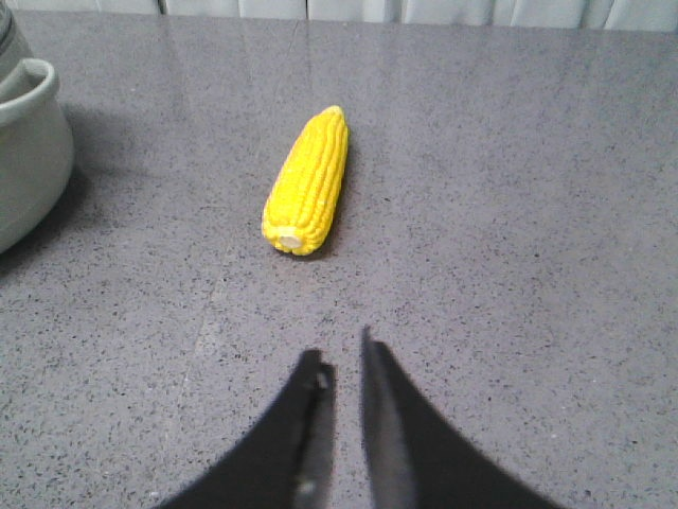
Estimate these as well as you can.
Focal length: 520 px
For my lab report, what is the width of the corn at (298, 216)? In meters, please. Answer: 0.048 m wide.
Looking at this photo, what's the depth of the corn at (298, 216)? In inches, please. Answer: Maybe 14.5 in.
